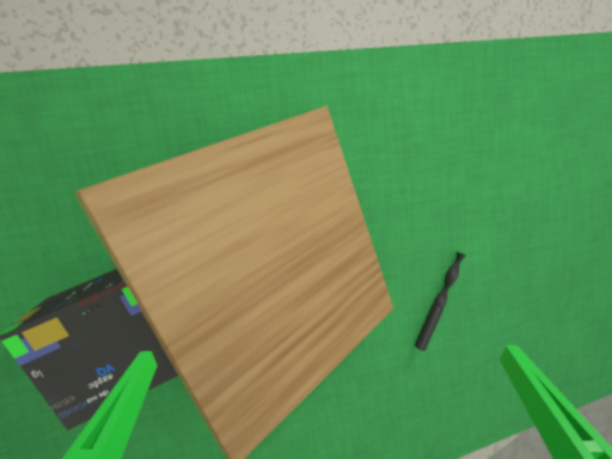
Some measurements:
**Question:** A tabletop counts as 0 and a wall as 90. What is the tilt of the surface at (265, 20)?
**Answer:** 0 degrees

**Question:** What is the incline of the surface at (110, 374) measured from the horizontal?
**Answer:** 0 degrees

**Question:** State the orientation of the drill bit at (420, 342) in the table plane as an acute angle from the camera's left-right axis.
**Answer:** 67 degrees

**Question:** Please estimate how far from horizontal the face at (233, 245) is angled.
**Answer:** 24 degrees

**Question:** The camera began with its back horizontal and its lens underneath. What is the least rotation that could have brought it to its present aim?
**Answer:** 19 degrees

